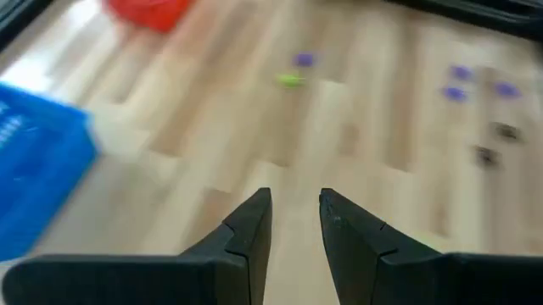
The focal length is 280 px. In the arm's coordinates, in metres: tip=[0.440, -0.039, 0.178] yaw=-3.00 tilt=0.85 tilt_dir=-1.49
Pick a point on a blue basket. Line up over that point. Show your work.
Blue basket: at (63, 155)
Spot straight below the gripper: (270, 263)
Offset right in the image ≈ -0.195 m
Offset up in the image ≈ 0.082 m
Image right, in the arm's axes = (cos(yaw), sin(yaw)) = (cos(-3.00), sin(-3.00)) = (-0.990, -0.141)
Image up, in the arm's axes = (-sin(yaw), cos(yaw)) = (0.141, -0.990)
Move = offset right × image right + offset up × image up = -0.195 × (-0.990, -0.141) + 0.082 × (0.141, -0.990) = (0.205, -0.054) m
Goal = tip + move = (0.440, -0.039) + (0.205, -0.054) = (0.645, -0.093) m
Distance to move = √(0.205² + (-0.054)²) = 0.212 m
Lined up before moving (within 0.02 m)? 0.212 ≥ 0.02, so no
